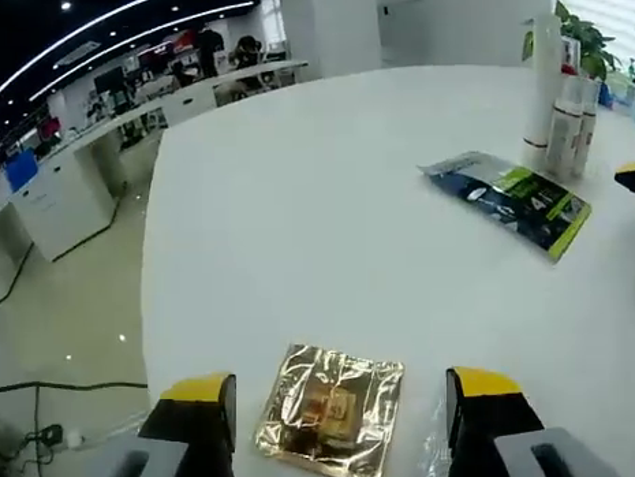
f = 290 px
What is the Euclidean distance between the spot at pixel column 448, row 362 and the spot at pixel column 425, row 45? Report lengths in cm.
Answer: Close to 324.6 cm.
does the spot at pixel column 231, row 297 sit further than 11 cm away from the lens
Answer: yes
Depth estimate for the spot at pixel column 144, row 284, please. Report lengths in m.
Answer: 0.202 m, roughly.
